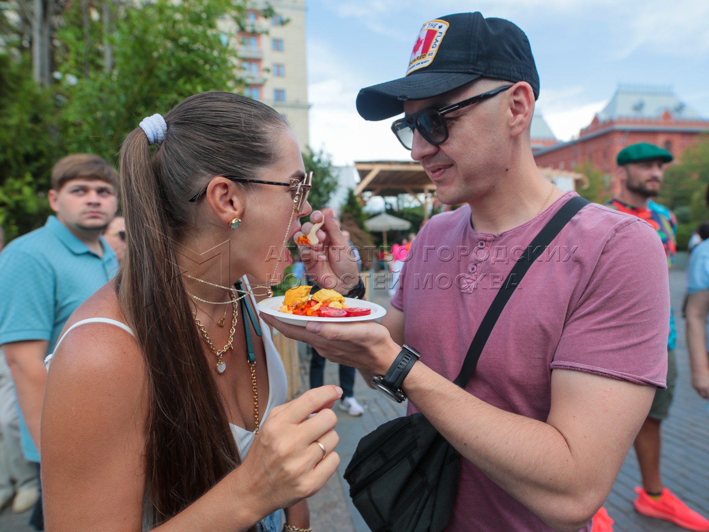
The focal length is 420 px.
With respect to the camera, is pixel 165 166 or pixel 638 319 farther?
pixel 165 166

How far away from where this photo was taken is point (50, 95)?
686 cm

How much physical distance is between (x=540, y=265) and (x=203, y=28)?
614cm

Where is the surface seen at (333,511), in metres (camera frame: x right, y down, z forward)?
(-0.17, 2.04, 3.52)

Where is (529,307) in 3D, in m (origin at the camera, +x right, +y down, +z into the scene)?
(0.58, 0.14, 1.41)

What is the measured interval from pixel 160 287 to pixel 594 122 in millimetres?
74175

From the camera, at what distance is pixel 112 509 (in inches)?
45.7

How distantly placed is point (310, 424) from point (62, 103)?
8.82m

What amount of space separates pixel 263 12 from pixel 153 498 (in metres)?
7.89

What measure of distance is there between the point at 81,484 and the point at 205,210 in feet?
2.97

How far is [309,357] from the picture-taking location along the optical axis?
7.96 m

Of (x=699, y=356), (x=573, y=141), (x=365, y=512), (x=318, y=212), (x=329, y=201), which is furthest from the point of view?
(x=573, y=141)

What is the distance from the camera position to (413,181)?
1882cm

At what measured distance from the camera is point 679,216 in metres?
32.5

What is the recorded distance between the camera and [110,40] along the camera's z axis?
5527 mm

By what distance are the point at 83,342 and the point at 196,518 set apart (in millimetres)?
570

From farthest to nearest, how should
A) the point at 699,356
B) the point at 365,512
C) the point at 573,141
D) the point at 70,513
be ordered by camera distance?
the point at 573,141 → the point at 699,356 → the point at 365,512 → the point at 70,513

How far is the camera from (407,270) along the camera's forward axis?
2.05 metres

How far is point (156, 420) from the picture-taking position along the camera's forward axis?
1289 millimetres

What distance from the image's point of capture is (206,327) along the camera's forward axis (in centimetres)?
170

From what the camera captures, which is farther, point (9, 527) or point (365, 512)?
point (9, 527)

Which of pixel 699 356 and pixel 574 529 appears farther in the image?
pixel 699 356

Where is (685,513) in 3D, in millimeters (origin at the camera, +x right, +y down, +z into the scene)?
(2533, 1891, 3201)
